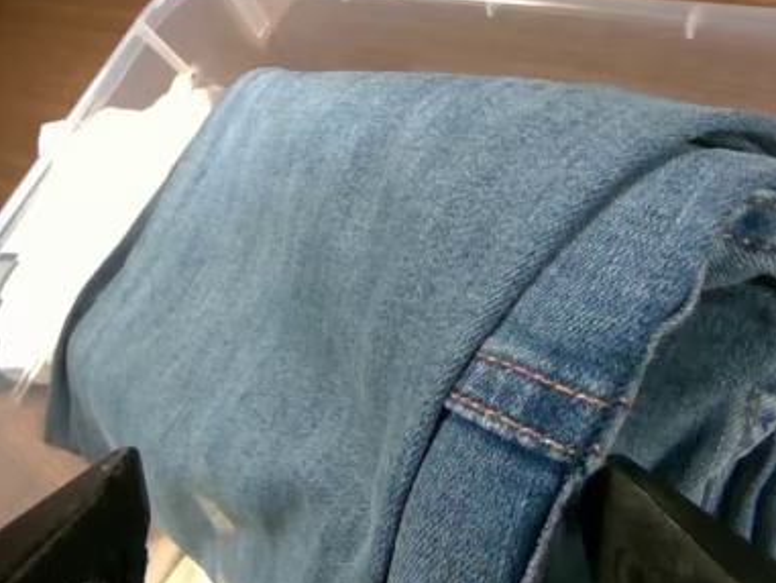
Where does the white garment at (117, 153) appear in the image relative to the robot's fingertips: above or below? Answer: above
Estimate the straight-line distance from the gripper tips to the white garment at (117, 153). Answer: 7.4 in
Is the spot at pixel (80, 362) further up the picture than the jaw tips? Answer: yes
